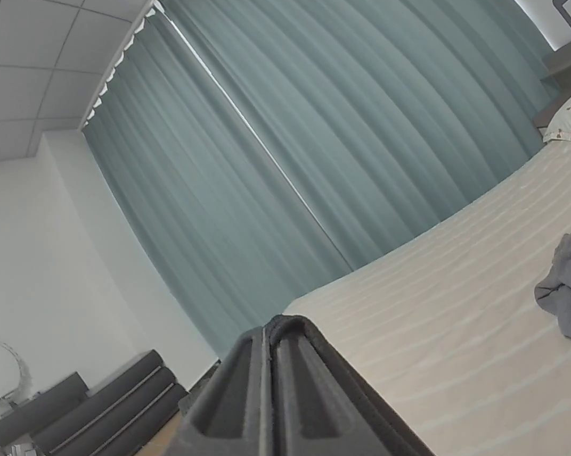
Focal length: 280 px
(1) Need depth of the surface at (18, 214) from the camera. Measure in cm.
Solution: It's 190 centimetres away.
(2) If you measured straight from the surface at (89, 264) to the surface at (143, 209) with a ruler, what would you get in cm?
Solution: roughly 73 centimetres
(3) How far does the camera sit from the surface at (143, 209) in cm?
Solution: The depth is 234 centimetres.
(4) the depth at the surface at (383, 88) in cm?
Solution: I'd estimate 134 centimetres.
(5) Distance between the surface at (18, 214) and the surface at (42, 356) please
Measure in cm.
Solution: About 132 centimetres apart.
